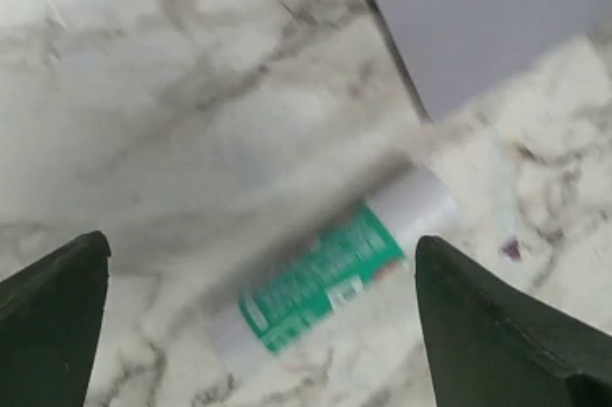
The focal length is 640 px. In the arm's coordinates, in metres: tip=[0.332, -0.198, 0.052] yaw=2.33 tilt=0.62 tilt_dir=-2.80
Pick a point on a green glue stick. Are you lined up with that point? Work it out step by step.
Green glue stick: pixel (359, 247)
Spot straight below the gripper: (229, 196)
Offset right in the image ~ 0.035 m
Offset up in the image ~ -0.014 m
Image right, in the arm's axes = (cos(yaw), sin(yaw)) = (cos(2.33), sin(2.33)) = (-0.688, 0.725)
Image up, in the arm's axes = (-sin(yaw), cos(yaw)) = (-0.725, -0.688)
Move = offset right * image right + offset up * image up = 0.035 * (-0.688, 0.725) + (-0.014) * (-0.725, -0.688) = (-0.014, 0.035) m
Target = tip + move = (0.332, -0.198) + (-0.014, 0.035) = (0.318, -0.163) m
Length of the move = sqrt((-0.014)**2 + 0.035**2) = 0.038 m
Lined up (within 0.02 m)? 0.038 >= 0.02, so no
